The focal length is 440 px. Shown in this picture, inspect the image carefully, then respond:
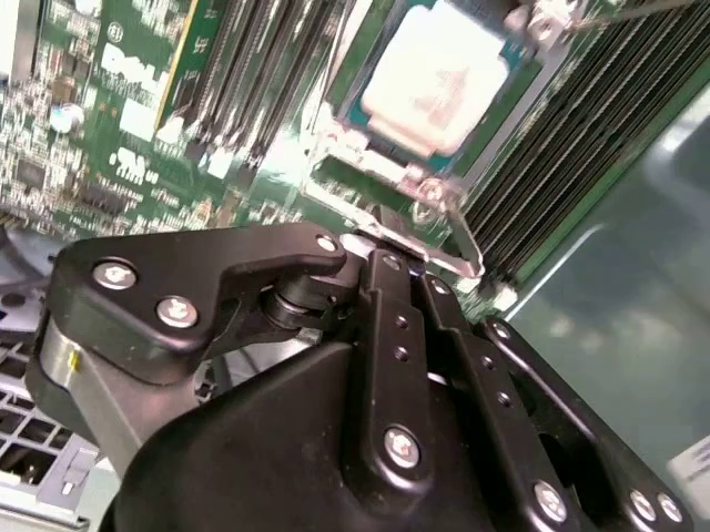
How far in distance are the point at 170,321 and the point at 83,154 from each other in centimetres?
15.3

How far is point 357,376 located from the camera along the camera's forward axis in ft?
0.261

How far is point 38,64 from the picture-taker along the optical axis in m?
0.167

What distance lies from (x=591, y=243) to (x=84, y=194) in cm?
22.4

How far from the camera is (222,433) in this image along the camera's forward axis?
0.061 meters

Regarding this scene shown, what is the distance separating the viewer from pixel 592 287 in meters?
0.178

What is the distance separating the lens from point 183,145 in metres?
0.166

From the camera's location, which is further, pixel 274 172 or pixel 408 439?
pixel 274 172

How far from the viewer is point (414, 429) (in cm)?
6.9

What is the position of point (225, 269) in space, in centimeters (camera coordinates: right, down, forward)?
(-2.6, 0.2, 9.0)

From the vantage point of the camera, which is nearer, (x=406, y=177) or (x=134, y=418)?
(x=134, y=418)

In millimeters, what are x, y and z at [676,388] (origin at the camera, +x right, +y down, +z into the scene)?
(98, 38, 131)

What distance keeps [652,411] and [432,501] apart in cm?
10.6

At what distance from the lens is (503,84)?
0.530 ft

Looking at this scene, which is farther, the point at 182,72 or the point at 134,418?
the point at 182,72

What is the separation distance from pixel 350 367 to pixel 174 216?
0.481 ft

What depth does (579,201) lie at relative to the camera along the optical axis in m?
0.190
